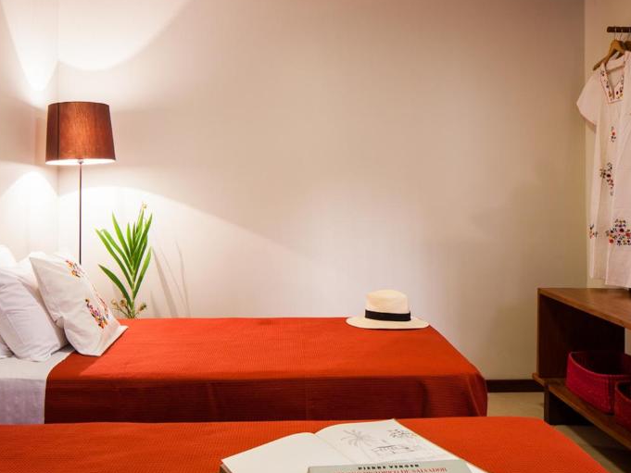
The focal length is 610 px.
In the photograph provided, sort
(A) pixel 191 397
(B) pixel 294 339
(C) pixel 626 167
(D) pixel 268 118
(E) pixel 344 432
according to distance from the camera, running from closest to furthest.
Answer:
(E) pixel 344 432, (A) pixel 191 397, (B) pixel 294 339, (C) pixel 626 167, (D) pixel 268 118

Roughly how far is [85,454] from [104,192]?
260cm

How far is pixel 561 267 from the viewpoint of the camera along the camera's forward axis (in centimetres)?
390

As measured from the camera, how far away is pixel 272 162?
12.4ft

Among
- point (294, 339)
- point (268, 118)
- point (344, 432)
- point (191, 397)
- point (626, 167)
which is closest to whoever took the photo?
point (344, 432)

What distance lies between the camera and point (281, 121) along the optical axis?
149 inches

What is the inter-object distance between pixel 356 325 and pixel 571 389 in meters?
1.17

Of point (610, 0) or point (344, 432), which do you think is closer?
point (344, 432)

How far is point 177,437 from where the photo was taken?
4.87 ft

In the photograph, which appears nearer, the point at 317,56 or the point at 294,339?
the point at 294,339

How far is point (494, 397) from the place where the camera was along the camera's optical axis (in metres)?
3.80

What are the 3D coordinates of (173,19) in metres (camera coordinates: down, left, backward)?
(-1.32, 0.87, -3.72)

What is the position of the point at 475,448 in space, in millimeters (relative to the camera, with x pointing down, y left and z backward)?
(495, -372, -1431)

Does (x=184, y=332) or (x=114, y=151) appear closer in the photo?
(x=184, y=332)

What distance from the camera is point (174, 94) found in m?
3.73

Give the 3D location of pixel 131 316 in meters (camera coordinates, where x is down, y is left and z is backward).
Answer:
(0.47, 1.10, -3.56)

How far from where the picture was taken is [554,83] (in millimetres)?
3874

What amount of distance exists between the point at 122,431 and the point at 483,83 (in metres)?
3.13

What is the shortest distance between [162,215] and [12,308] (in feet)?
5.12

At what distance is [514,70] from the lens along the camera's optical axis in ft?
12.7

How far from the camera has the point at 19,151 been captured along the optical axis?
310cm

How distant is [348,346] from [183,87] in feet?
6.78

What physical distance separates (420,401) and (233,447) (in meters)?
0.91
